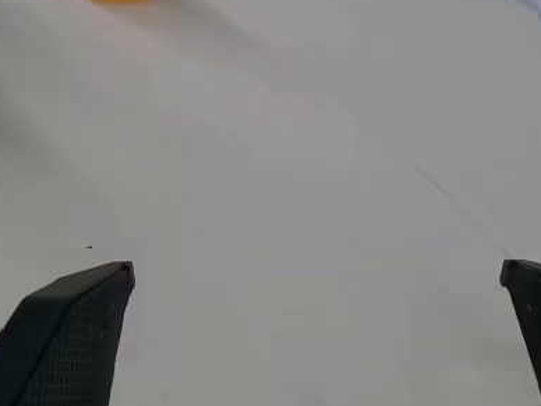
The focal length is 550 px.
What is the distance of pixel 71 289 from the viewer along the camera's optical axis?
7.9 cm

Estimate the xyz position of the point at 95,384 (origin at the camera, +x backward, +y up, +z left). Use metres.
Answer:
(-0.081, -0.027, 0.026)

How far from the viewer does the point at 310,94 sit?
1.234ft

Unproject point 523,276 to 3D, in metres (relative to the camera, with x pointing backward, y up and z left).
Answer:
(-0.095, -0.013, -0.044)

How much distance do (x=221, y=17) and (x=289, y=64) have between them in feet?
0.221

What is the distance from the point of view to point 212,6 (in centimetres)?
42.1

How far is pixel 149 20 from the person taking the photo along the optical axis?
15.11 inches

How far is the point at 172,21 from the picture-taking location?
0.391m

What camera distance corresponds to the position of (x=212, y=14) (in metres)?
0.412

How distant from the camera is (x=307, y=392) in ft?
0.725

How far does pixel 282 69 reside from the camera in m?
0.389

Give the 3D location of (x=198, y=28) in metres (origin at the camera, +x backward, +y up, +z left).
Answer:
(-0.396, 0.124, 0.051)

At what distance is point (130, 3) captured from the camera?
0.390m
